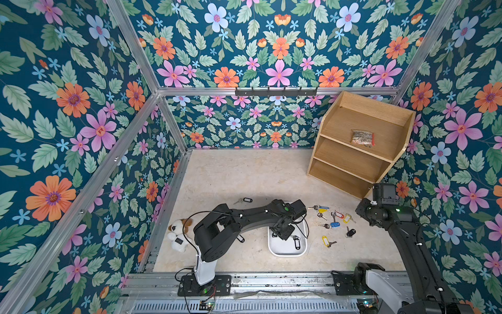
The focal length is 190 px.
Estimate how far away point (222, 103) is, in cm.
102.1
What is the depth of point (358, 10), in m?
0.711
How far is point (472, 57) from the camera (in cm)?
63.3
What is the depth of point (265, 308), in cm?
71.1
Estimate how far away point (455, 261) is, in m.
0.695
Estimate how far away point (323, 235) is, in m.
0.883
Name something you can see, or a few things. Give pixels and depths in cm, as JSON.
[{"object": "red white tag key", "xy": [334, 214], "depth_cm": 94.4}, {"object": "yellow frame tag key", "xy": [328, 244], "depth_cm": 85.0}, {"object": "black tag key", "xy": [247, 200], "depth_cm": 99.4}, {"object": "blue tag key", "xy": [336, 224], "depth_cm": 91.1}, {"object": "wooden shelf unit", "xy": [360, 137], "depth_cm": 79.9}, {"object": "aluminium front rail", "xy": [130, 286], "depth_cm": 76.6}]
